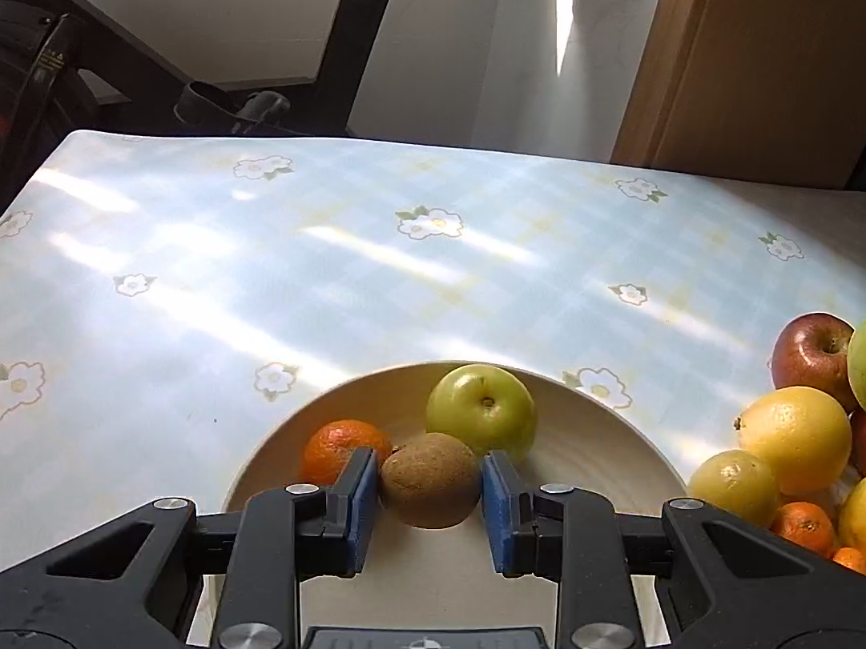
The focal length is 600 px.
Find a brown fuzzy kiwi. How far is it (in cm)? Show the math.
Position in the image: (430, 480)
Edge pixels: (430, 432), (430, 529)
Size in the image = 529 − 432 = 97 px
True size ≈ 2.6 cm
Depth = focal length × true size / size in the image = 600 × 2.6 / 97 = 16.1 cm
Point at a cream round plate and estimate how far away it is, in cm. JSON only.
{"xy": [606, 420], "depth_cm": 26.2}
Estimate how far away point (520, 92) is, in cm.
90.3
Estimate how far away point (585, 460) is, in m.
0.27
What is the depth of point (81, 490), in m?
0.22
